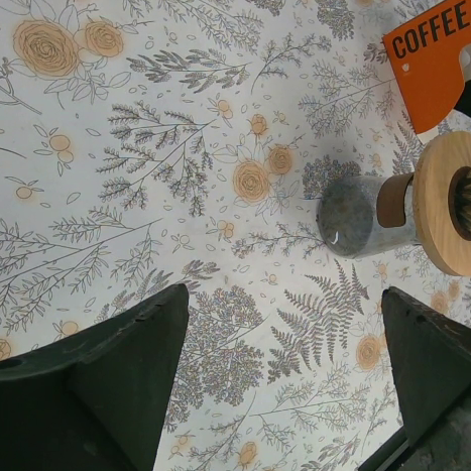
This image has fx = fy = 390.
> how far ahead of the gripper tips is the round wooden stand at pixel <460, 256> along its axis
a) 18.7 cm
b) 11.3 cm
b)
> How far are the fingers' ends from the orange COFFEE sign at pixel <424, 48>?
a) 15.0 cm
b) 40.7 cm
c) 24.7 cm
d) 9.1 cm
b)
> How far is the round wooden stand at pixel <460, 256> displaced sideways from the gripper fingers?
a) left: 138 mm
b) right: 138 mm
b)
